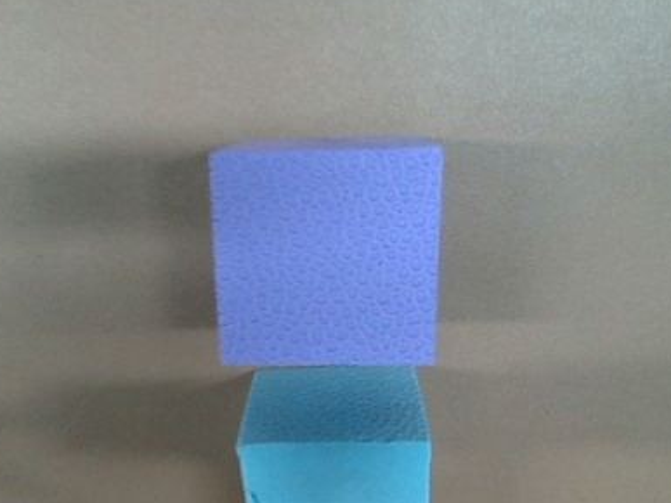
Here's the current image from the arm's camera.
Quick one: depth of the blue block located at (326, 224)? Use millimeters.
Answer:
about 175 mm
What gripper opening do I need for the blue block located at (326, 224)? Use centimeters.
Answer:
about 5.8 cm
